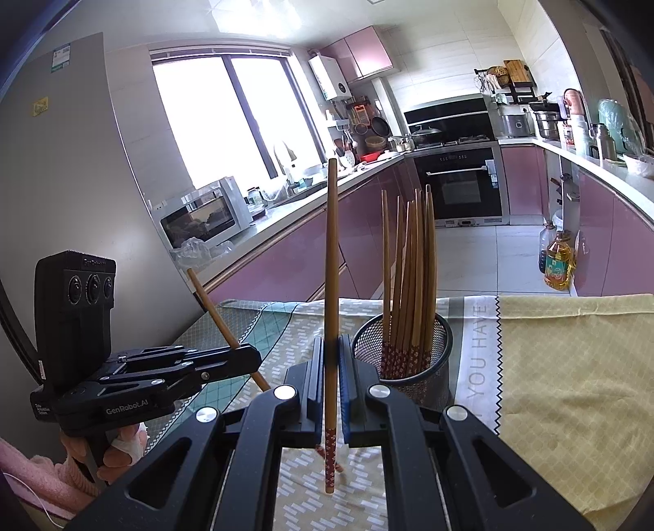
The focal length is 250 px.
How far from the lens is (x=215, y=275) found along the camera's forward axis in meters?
0.750

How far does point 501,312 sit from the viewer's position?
0.276 m

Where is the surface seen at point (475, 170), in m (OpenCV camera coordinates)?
(1.273, -0.975, 1.751)

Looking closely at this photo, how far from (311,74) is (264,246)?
2.129m

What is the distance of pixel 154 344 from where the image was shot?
1.668 feet

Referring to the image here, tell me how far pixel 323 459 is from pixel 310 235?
97.6 cm

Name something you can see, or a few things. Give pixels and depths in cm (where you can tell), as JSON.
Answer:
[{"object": "yellow cloth", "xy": [572, 388]}, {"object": "floor", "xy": [521, 265], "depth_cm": 135.5}]

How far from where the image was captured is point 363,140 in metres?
2.378

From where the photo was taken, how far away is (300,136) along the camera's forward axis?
6.667 ft

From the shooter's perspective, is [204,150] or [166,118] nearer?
[166,118]

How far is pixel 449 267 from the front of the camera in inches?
65.97

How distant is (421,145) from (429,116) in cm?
39.7

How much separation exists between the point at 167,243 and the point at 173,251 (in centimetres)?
15.1

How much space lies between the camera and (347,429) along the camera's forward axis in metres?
0.069

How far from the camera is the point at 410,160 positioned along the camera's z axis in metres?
2.031

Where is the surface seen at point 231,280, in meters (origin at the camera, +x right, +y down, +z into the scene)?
(-0.322, -0.006, 0.794)

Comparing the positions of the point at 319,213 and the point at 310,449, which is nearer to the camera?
the point at 310,449

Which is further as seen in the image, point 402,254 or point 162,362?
point 402,254
